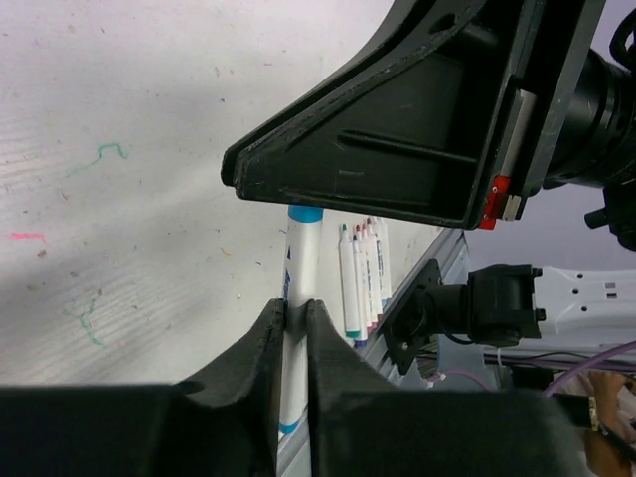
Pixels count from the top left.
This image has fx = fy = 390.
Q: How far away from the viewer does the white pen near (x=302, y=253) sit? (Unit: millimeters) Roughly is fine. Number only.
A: 131
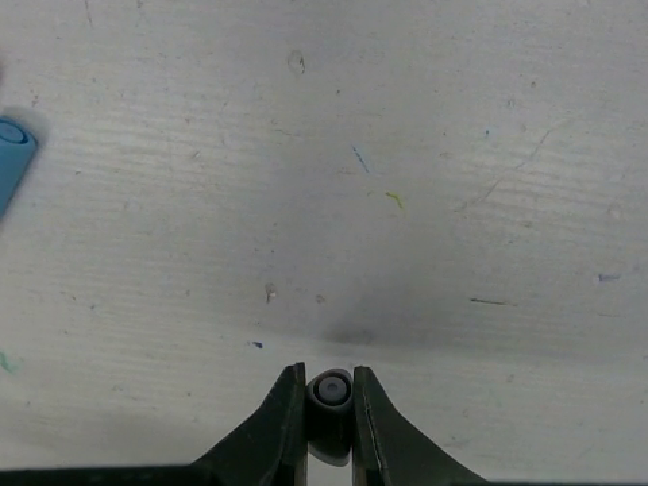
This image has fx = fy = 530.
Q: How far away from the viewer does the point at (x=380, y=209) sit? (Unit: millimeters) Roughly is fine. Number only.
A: 142
